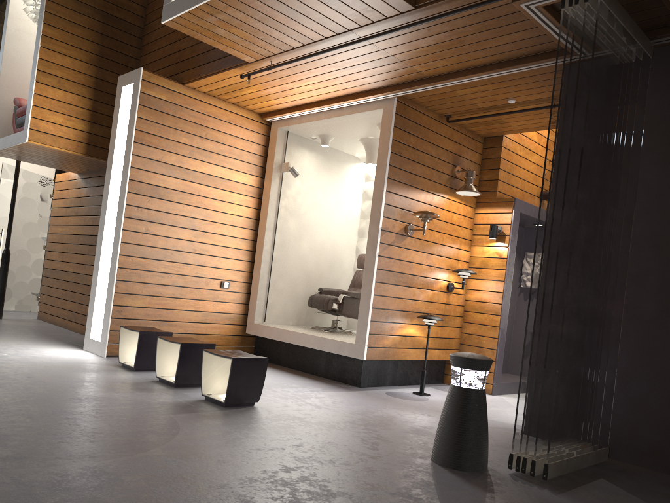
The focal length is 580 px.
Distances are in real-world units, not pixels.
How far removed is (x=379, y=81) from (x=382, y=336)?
2.56 meters

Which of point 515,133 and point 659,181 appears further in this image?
point 515,133

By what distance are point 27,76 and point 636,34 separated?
7341 millimetres

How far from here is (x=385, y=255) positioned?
19.6 feet

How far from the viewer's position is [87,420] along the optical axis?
141 inches

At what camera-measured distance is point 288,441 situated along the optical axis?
3.66 m

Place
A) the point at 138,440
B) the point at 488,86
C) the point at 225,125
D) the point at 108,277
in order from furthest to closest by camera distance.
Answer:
the point at 225,125, the point at 108,277, the point at 488,86, the point at 138,440

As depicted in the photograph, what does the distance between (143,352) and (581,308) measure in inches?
152

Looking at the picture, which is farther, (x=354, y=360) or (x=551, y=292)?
(x=354, y=360)

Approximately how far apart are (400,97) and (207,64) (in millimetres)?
2069

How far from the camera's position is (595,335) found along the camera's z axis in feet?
12.3

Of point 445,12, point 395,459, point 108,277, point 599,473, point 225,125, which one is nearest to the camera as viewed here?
point 395,459

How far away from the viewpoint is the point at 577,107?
3514 mm

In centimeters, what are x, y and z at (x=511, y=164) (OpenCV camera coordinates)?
(218, -142, 713)

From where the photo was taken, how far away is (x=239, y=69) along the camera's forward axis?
19.0 feet

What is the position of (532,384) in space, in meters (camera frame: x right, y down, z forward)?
(1.20, 0.63, 3.51)

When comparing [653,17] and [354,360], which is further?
[354,360]

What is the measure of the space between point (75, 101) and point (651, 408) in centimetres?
666

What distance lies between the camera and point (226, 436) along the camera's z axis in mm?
3604

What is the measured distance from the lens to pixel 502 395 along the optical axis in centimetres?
678

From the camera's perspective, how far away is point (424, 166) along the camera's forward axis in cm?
634

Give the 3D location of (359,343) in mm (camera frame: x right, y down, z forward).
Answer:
(251, 643, 5921)

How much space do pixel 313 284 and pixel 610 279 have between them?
14.8 feet
